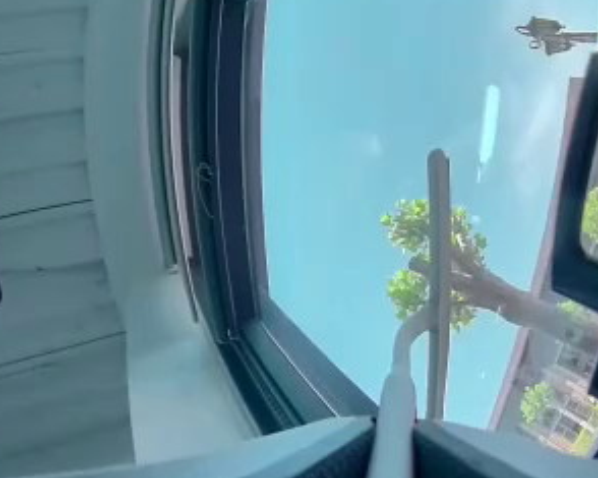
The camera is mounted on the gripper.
Prompt: Which one is more distant from the lens: the spot at pixel [133, 218] or the spot at pixel [281, 393]?
Response: spot at pixel [133, 218]

Prompt: If I'm looking through this camera, how far away is the spot at pixel [200, 161]? (Unit: metres) Just the number.
Response: 0.634

Prompt: The spot at pixel [228, 9] or the spot at pixel [175, 346]: which one is nearer the camera?
Response: spot at pixel [228, 9]

Prompt: More than 1.9 meters between the camera and the spot at pixel [129, 234]? Write 1 for yes and 0 for no.
Response: 0

Prompt: what is distance of the spot at pixel [230, 417] to the camera
(Unit: metres) Just the number.
Response: 0.574

